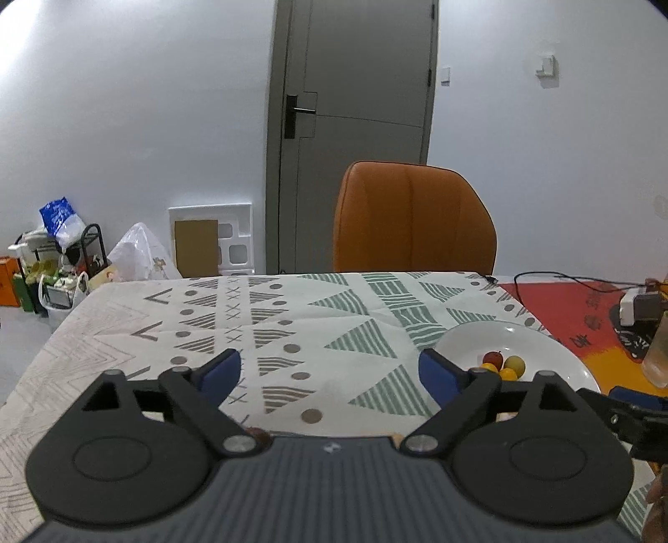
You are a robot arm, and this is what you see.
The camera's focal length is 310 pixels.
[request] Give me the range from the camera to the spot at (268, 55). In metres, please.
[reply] About 1.235 m.
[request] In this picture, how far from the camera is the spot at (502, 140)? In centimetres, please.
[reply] About 103.5 cm.
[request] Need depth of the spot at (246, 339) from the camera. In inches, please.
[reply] About 13.4 in.
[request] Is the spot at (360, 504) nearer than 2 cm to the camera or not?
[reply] Nope.
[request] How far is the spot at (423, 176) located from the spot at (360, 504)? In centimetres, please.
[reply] About 83.9 cm.
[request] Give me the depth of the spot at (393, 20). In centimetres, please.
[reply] About 123.6 cm.
